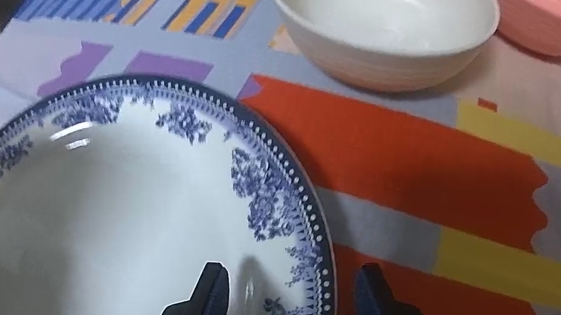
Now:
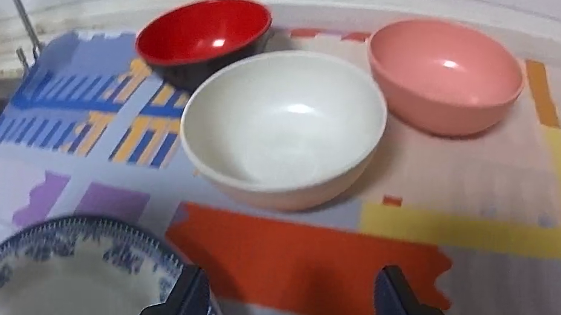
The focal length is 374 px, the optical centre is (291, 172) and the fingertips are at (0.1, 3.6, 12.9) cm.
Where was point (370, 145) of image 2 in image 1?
[478, 37]
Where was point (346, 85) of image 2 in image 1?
out of view
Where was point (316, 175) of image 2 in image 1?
[420, 54]
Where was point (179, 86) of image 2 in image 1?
out of view
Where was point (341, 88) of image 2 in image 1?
out of view
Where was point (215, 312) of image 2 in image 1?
[309, 193]
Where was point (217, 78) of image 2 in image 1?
out of view
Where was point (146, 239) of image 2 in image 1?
[216, 103]
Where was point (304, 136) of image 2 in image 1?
[401, 18]
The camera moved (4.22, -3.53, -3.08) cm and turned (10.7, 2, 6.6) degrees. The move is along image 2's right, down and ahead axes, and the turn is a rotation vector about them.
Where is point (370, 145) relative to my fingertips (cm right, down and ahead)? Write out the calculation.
Same point in image 1: (478, 37)
Lens distortion: too large to triangulate
Depth by eye ≈ 20.3 cm
Right of the camera = (x − centre x) × depth ÷ focal length = (370 − 291) × 20.3 ÷ 374 = 4.3 cm
Down from the camera = (y − centre y) × depth ÷ focal length = (145 − 172) × 20.3 ÷ 374 = -1.5 cm
From the fingertips = (right, down, depth) − fingertips = (4.3, -1.5, 20.3) − (0.1, 3.6, 12.9) = (4.2, -5.1, 7.4) cm
Would the fingertips close on that exact spot? no
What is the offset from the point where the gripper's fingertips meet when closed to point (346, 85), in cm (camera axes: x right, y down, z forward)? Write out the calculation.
Same point in image 1: out of view, so can't triangulate
Depth by eye ≈ 25.6 cm
Right of the camera = (x − centre x) × depth ÷ focal length = (346 − 291) × 25.6 ÷ 374 = 3.8 cm
Down from the camera = (y − centre y) × depth ÷ focal length = (85 − 172) × 25.6 ÷ 374 = -6.0 cm
From the fingertips = (right, down, depth) − fingertips = (3.8, -6.0, 25.6) − (0.1, 3.6, 12.9) = (3.7, -9.6, 12.7) cm
Would the fingertips close on that exact spot? no
